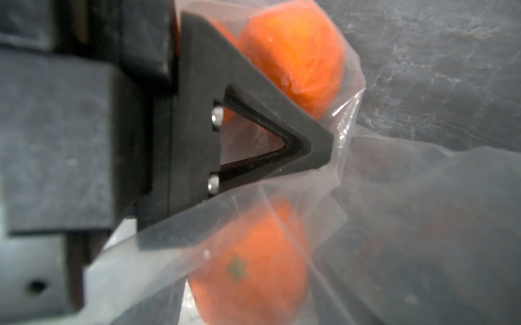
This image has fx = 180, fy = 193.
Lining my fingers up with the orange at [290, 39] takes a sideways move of 0.02 m right.
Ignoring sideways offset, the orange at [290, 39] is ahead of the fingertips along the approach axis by 0.04 m.
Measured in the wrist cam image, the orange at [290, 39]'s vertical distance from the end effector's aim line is 0.10 m up.
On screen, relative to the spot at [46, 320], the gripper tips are higher.
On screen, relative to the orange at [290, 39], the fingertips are lower.
